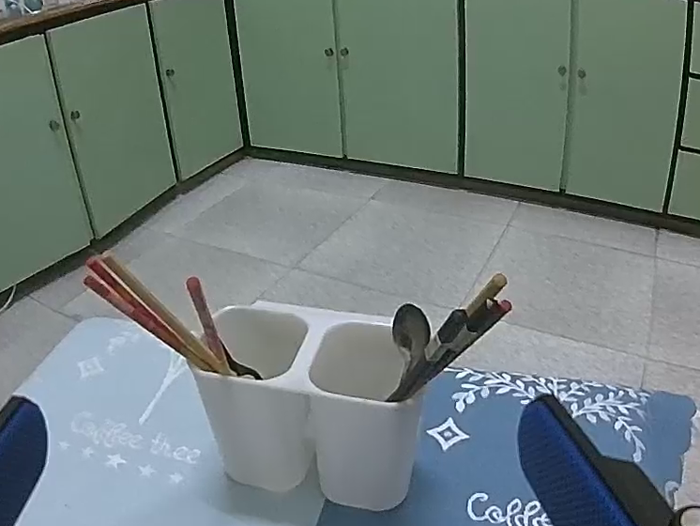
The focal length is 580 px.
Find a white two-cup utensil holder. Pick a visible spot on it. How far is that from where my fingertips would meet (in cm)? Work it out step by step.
Where the fingertips would meet: pixel (289, 402), depth ≈ 12.9 cm
White two-cup utensil holder: pixel (330, 368), depth ≈ 36.9 cm
Forward = object depth − fingertip depth = 36.9 − 12.9 = 24.0 cm
Right of the fingertips ≈ 2.9 cm
Down from the fingertips ≈ 4.5 cm
Distance = √(forward² + right² + down²) = √(24.0² + 2.9² + 4.5²) = 24.6 cm
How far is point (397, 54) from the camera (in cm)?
189.1
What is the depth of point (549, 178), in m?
1.784
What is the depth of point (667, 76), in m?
1.389
